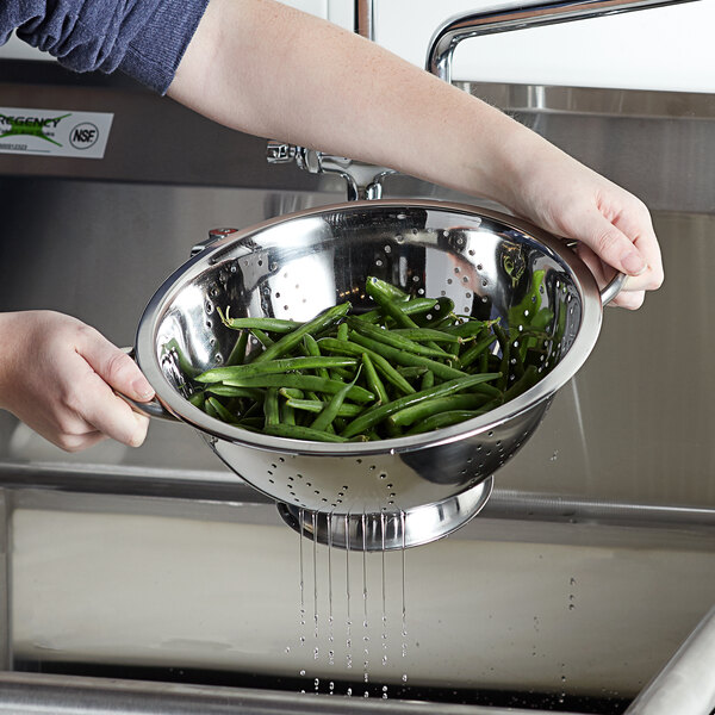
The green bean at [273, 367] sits 94 centimeters from the camera.
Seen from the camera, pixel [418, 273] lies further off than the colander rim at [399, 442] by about 21 centimeters.
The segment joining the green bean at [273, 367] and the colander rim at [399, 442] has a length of 16 centimeters.
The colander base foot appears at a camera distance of 93 centimeters.
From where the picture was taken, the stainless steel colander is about 102 centimeters away.
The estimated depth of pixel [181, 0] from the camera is 102 centimeters.
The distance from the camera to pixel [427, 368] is 96 centimeters.
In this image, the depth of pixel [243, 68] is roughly 104 centimeters.
